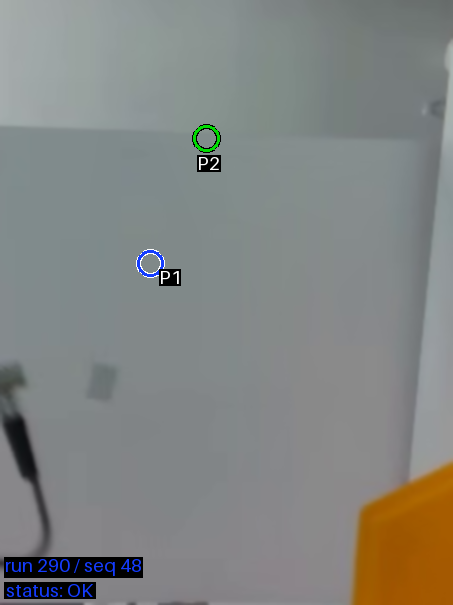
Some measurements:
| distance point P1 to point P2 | 10.9 centimeters. |
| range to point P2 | 80.9 centimeters. |
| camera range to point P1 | 82.3 centimeters. |
